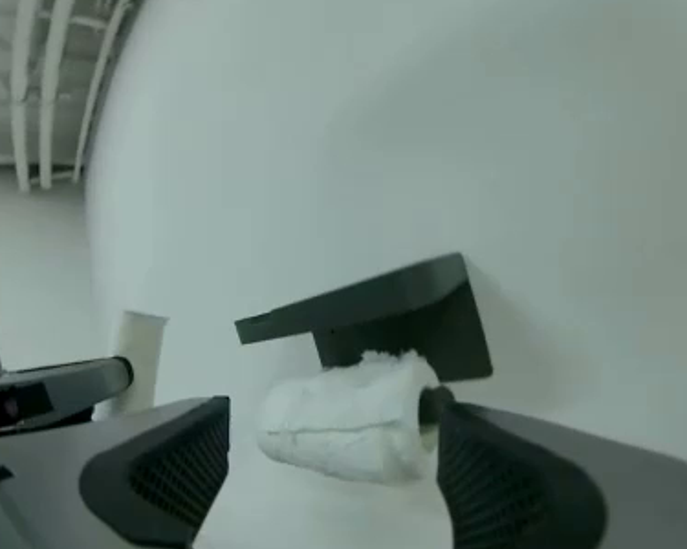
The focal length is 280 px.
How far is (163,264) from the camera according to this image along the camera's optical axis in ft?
1.71

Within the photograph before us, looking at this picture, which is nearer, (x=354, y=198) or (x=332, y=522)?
(x=354, y=198)

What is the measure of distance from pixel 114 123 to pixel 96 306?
1132 mm

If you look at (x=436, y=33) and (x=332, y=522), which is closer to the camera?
(x=436, y=33)

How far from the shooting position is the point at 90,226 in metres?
1.29

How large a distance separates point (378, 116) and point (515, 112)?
0.12 meters

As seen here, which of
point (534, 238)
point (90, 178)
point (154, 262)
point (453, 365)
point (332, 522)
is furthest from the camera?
point (90, 178)

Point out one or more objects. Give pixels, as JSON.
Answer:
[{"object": "roll", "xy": [358, 421]}]

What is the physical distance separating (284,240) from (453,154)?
197 mm

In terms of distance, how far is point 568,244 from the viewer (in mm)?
162

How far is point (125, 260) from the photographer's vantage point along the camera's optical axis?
737 millimetres

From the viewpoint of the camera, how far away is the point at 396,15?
200 millimetres

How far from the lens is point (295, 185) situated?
291 millimetres

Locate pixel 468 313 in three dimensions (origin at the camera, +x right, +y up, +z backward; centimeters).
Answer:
(9.5, -3.0, -20.2)

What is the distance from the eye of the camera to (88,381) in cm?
13.0

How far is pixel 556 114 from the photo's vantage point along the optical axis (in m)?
0.15

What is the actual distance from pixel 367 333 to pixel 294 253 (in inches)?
4.78

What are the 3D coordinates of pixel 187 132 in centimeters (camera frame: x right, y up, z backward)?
(-28.0, 25.7, -42.4)
